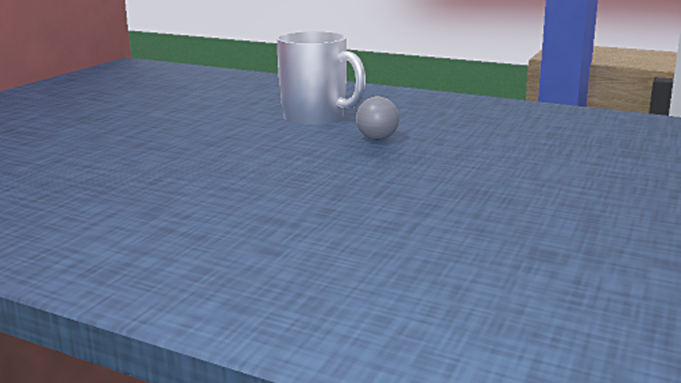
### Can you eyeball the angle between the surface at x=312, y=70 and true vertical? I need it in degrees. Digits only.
1

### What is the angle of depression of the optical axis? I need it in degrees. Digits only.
22

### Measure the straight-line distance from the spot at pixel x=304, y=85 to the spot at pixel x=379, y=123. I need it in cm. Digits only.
10

